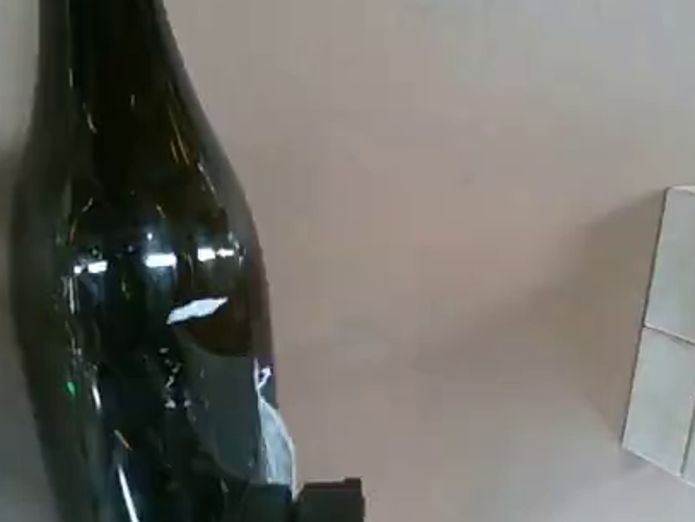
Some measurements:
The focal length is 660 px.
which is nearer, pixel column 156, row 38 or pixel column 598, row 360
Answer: Pixel column 156, row 38.
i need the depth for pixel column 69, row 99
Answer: 195mm.
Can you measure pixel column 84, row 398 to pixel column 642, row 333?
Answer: 398mm.
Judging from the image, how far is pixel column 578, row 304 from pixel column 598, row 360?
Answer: 56mm.
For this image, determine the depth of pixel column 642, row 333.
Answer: 470mm.
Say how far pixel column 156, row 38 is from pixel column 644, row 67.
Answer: 312mm.
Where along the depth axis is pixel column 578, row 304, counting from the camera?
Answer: 425mm.
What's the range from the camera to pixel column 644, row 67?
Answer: 403mm.
